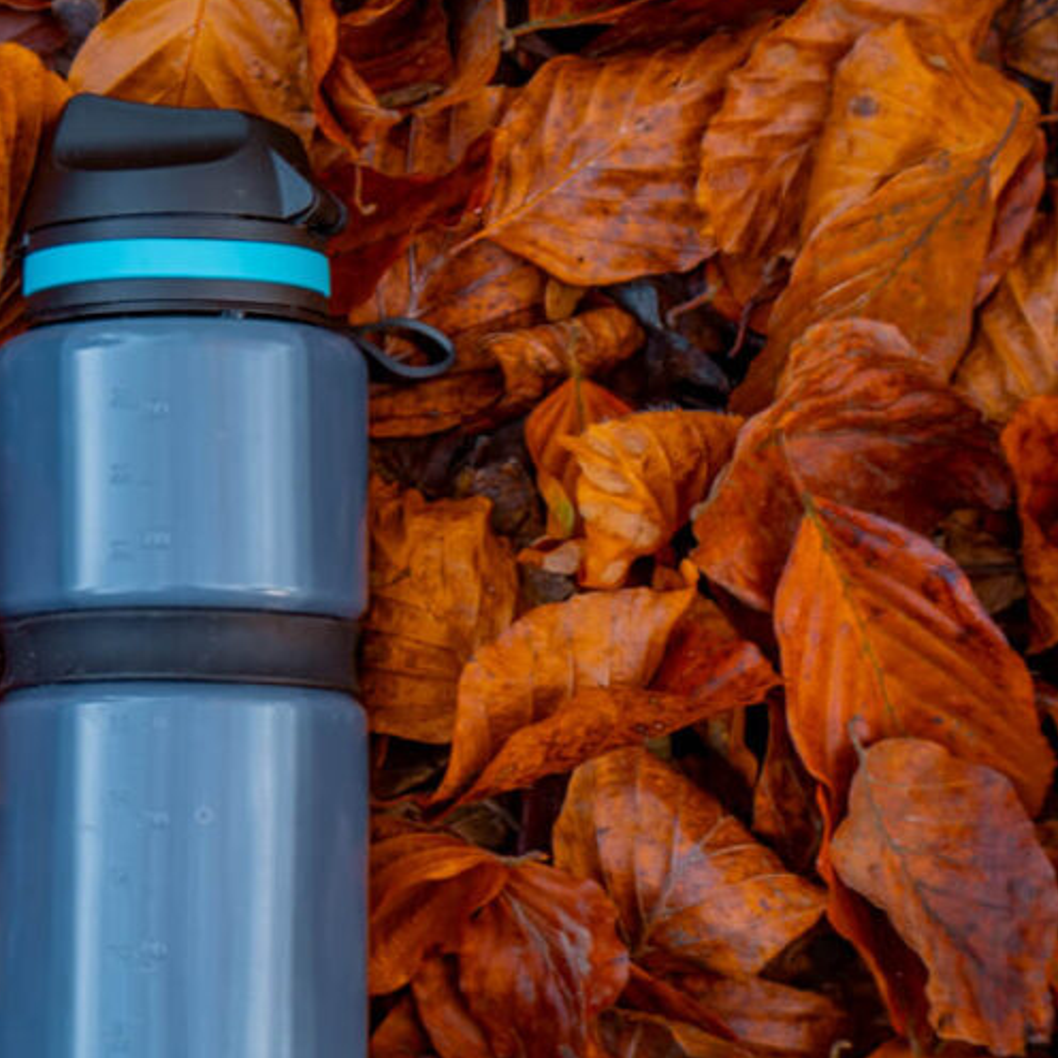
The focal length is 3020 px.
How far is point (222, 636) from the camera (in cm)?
60.6
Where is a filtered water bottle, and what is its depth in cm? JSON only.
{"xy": [180, 760], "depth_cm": 60.3}
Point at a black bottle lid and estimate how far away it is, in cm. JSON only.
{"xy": [175, 216], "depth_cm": 60.4}
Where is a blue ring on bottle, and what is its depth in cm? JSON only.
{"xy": [175, 261], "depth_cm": 60.3}
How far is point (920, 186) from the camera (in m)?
0.653
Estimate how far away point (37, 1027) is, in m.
0.614
